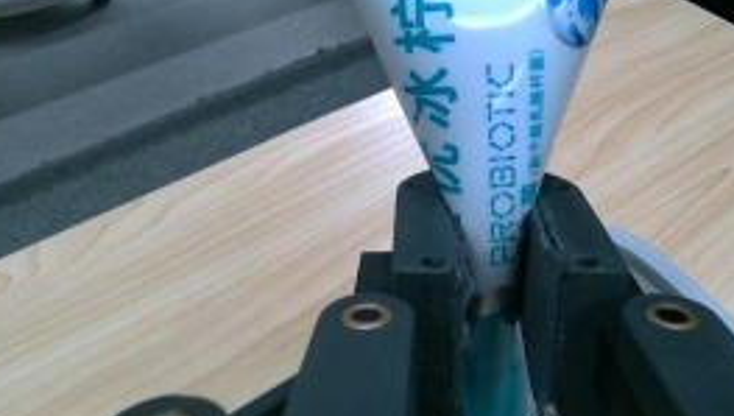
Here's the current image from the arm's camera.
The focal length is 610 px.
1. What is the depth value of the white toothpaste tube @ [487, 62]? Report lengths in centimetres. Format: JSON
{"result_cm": 7.6}
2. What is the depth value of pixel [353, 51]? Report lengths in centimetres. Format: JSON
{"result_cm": 149.3}
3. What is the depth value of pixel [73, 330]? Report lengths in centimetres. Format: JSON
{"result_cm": 30.5}
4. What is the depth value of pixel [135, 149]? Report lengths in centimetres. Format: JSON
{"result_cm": 131.8}
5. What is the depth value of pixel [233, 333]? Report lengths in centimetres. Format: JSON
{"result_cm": 29.6}
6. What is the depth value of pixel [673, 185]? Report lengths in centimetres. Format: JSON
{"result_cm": 33.0}
